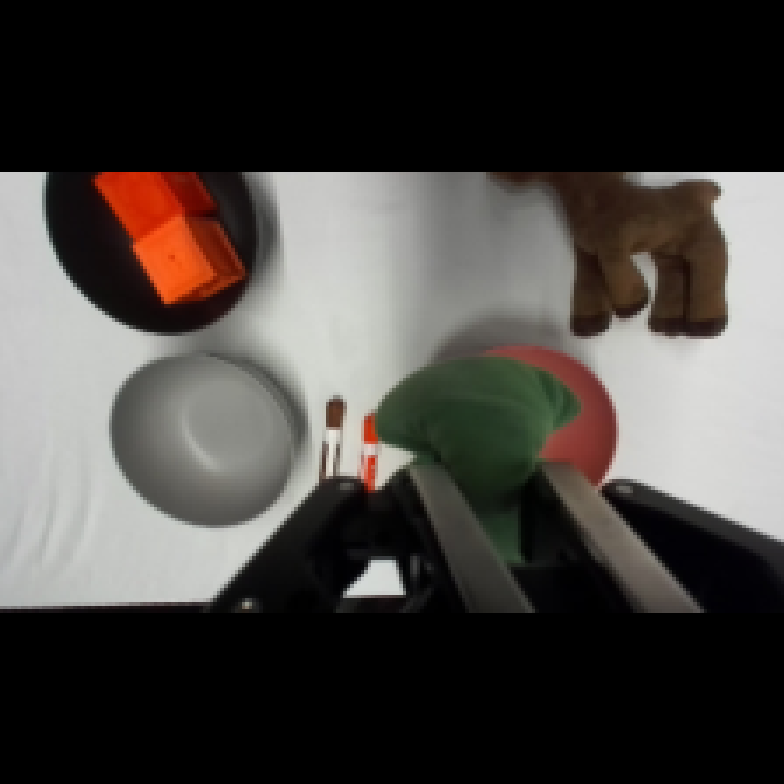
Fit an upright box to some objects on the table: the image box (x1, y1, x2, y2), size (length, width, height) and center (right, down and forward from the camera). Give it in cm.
gray bowl: [112, 357, 298, 528]; [17.0, 16.2, 5.6]; [-17.8, 5.0, 42.9] cm

